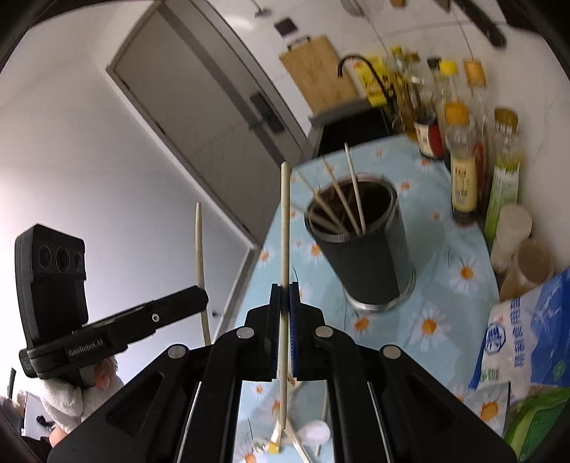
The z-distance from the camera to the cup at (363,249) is 0.200 m.
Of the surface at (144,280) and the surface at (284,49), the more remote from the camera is the surface at (144,280).
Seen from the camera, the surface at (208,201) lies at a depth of 1.710 m.
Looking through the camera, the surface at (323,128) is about 0.935 m away.
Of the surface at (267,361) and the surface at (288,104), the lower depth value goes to the surface at (267,361).
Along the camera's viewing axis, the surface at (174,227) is 1.435 m out.
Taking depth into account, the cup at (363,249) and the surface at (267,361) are 0.158 m apart.
